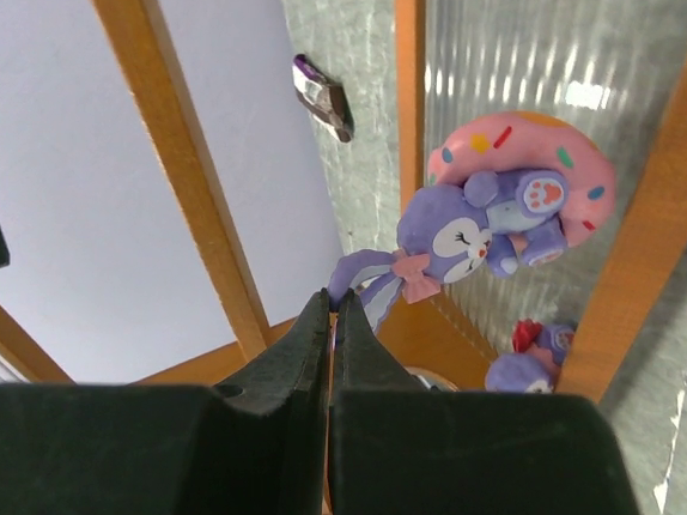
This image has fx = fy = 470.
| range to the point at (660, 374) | 8.1 in |
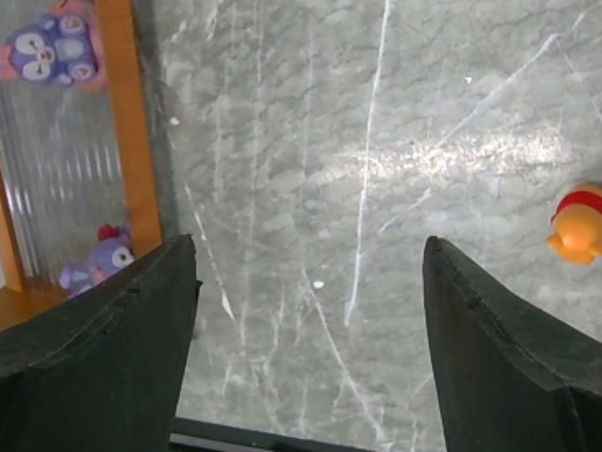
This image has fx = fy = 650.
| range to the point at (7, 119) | 20.0 in |
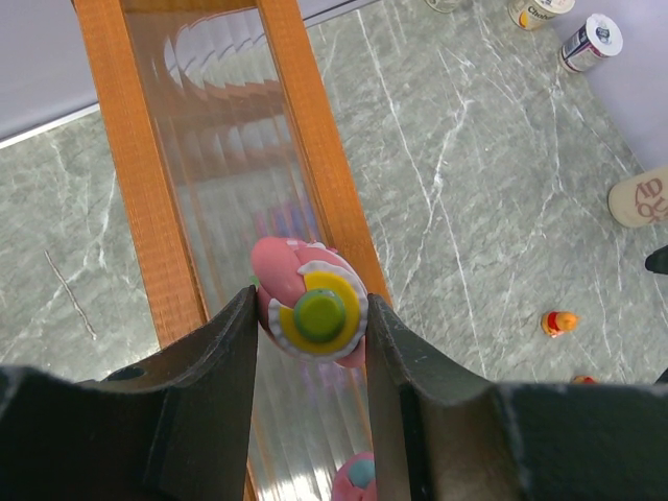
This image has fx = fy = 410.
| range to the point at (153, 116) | 7.3 in |
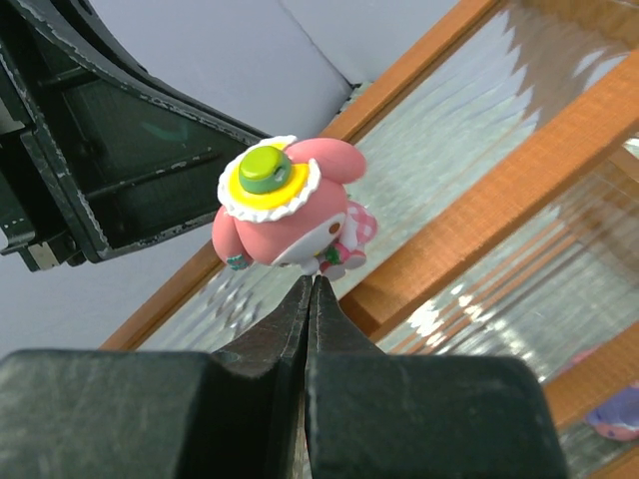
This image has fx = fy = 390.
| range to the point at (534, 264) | 15.3 in |
